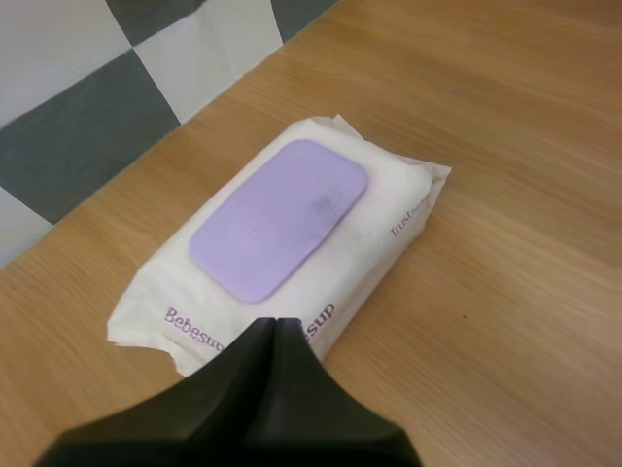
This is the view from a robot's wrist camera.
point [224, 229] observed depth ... 22.4 centimetres.
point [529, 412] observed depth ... 22.3 centimetres.
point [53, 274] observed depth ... 31.3 centimetres.
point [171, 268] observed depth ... 22.8 centimetres.
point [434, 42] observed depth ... 40.1 centimetres.
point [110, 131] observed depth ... 34.1 centimetres.
